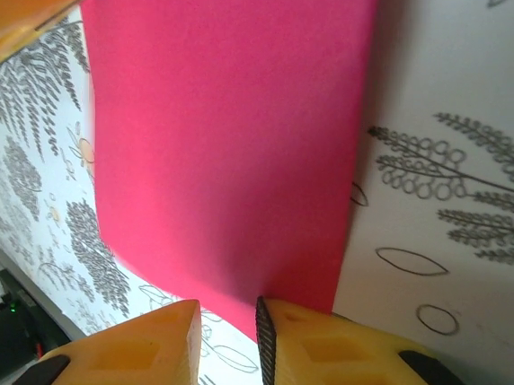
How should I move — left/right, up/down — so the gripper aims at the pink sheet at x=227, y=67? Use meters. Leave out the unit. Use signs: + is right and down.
[-0.001, -0.062]
